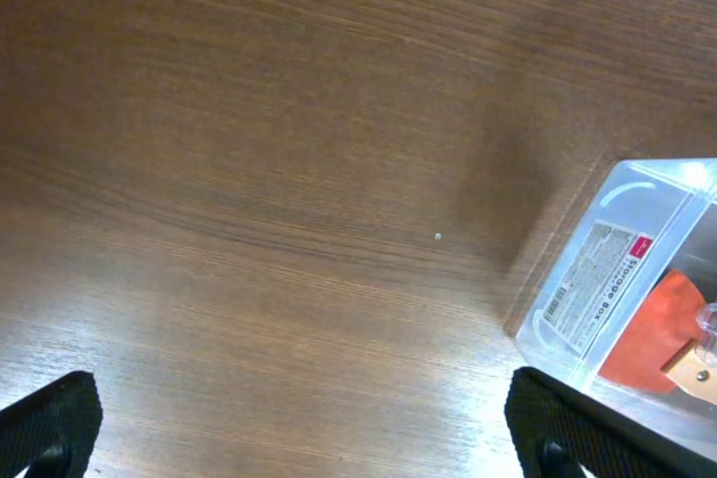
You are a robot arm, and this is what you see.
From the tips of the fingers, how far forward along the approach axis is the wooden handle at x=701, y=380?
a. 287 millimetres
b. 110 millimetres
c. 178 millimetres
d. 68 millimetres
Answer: c
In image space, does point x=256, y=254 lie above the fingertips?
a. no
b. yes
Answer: b
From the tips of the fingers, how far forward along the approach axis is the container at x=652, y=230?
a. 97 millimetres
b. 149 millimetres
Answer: b
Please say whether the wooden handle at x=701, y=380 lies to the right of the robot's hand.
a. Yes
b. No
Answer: a
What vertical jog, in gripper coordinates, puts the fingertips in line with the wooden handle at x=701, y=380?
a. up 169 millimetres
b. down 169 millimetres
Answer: b
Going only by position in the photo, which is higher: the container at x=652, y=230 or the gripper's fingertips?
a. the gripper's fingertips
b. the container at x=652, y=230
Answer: b
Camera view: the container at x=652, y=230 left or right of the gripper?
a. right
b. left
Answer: a
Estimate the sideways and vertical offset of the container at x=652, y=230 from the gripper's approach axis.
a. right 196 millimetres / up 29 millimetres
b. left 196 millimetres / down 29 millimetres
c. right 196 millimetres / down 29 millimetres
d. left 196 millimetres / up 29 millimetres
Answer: c
